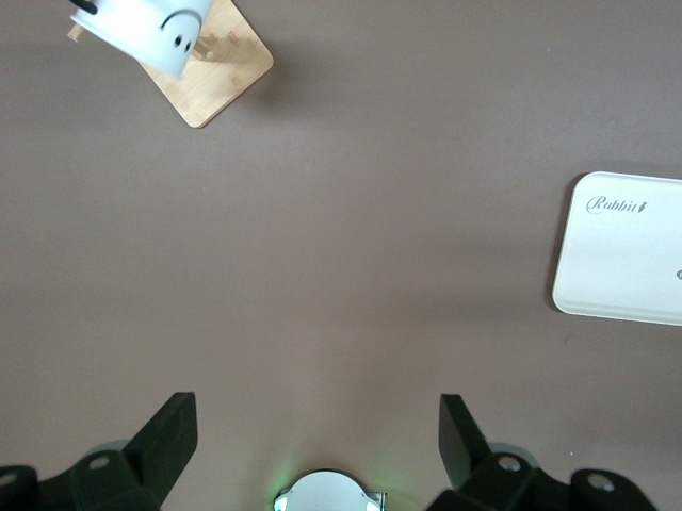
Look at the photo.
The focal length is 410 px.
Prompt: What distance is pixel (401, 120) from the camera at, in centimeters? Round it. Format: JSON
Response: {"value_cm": 61}

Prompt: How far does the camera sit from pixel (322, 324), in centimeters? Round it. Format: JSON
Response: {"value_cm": 68}

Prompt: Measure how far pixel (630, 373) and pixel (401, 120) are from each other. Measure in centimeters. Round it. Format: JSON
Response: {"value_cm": 55}

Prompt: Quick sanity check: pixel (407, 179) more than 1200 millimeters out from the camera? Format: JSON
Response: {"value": false}

